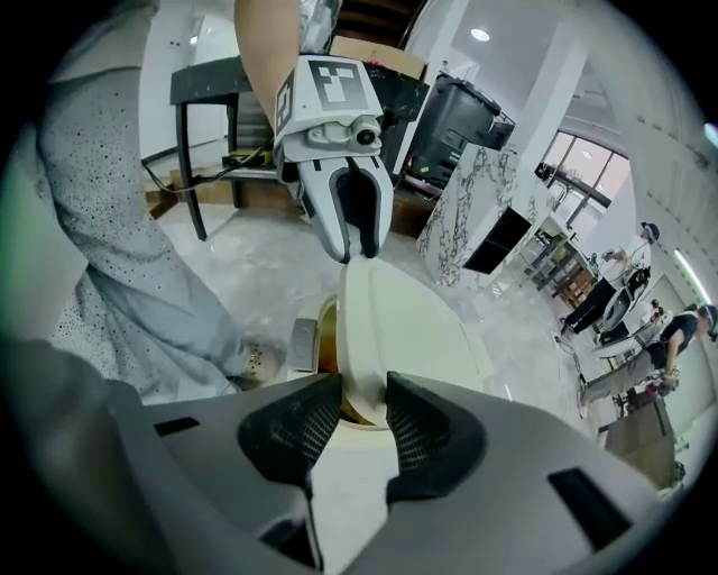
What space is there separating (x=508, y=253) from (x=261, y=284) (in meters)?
1.414

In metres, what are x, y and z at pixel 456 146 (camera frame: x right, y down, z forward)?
(0.780, -1.208, 1.077)

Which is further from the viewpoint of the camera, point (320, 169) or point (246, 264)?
point (246, 264)

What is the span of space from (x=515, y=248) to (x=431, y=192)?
2.787 feet

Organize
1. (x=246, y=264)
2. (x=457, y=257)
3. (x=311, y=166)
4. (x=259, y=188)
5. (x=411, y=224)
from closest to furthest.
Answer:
(x=311, y=166) < (x=246, y=264) < (x=457, y=257) < (x=259, y=188) < (x=411, y=224)

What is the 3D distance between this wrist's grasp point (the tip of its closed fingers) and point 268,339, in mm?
590

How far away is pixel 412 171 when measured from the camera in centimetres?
126.1

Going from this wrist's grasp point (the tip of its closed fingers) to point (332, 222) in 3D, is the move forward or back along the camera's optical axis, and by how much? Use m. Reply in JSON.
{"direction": "forward", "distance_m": 0.040}

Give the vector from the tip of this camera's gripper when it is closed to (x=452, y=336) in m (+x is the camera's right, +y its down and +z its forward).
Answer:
(0.138, 0.015, 0.123)

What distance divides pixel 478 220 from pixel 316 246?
35.83 inches

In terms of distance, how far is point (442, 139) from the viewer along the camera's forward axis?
3.426 feet

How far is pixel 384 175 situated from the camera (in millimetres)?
168

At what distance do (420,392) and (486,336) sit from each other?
1.097 meters

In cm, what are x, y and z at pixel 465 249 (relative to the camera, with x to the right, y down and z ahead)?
(56.8, -22.4, 85.9)

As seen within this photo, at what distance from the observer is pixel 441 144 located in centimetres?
107.2

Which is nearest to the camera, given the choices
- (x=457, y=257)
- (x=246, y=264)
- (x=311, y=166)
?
(x=311, y=166)

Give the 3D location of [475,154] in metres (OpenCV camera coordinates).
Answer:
(0.652, -0.791, 0.731)

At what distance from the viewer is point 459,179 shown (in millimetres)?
874

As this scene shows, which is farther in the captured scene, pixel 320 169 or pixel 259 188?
pixel 259 188

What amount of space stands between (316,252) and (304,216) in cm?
43.0

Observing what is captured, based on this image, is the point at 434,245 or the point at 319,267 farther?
the point at 434,245

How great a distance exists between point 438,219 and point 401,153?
1.919ft

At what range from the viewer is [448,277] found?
1023 mm

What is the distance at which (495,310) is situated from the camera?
3.551 feet

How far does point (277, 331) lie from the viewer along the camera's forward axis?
0.598 metres

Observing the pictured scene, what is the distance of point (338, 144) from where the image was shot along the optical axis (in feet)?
0.414

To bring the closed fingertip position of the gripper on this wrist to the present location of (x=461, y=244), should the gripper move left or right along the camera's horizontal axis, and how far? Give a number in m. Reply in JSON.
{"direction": "right", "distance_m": 0.560}
